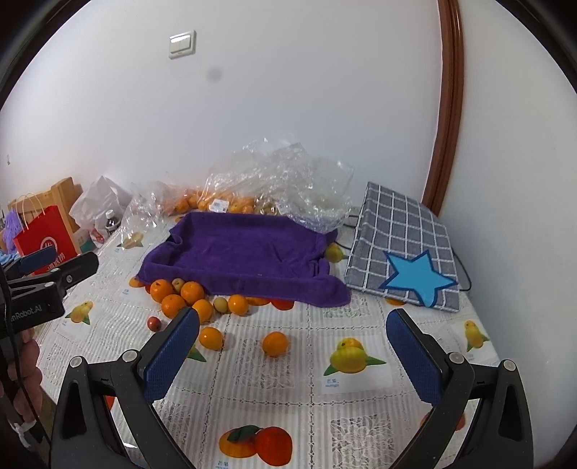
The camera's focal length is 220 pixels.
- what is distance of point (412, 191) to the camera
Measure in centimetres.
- Along the camera's viewing axis, point (412, 191) is 65.2 cm out.
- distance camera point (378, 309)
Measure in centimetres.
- Seen from the camera, point (378, 309) lies at a depth of 34.4 cm.
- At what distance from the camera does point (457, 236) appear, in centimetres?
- The estimated depth of point (457, 236) from the camera is 51.6 cm.
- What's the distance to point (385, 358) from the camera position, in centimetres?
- The z-distance from the camera to point (385, 358) is 26.9 cm.
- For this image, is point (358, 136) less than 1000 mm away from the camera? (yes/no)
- yes
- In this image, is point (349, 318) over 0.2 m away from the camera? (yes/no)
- yes
